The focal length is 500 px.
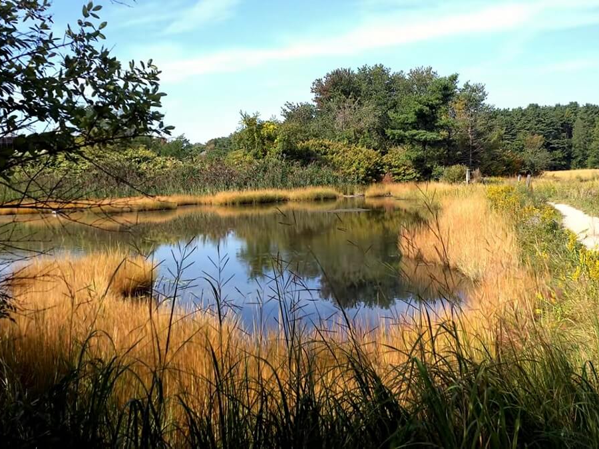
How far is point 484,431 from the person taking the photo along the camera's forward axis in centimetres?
167

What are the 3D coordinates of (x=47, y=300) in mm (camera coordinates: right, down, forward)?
(-2531, 763, 5127)

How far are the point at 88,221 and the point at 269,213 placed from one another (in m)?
6.03

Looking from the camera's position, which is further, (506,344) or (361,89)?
(361,89)

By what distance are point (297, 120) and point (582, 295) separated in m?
39.9

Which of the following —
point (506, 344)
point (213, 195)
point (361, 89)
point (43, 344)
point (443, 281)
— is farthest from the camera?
point (361, 89)

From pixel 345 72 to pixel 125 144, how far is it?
1801 inches

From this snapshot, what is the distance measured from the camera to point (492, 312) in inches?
141

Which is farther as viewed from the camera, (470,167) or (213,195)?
(470,167)

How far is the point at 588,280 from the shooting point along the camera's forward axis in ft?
13.0

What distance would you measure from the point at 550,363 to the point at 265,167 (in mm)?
24499

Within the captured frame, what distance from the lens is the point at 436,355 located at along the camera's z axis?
2119 millimetres

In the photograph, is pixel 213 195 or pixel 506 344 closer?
pixel 506 344

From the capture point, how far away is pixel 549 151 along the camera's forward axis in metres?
59.2

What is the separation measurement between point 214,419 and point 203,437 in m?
0.17

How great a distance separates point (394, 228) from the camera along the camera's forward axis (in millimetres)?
13673

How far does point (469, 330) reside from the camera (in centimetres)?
411

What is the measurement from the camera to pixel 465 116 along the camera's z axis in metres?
35.9

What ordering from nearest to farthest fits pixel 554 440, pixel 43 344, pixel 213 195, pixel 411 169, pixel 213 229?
pixel 554 440, pixel 43 344, pixel 213 229, pixel 213 195, pixel 411 169

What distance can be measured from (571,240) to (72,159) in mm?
4779

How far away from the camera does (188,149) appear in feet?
120

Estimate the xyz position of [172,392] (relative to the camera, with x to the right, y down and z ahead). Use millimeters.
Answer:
(-781, 1035, 3121)

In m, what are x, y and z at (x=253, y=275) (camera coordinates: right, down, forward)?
(-0.74, 0.82, 8.19)
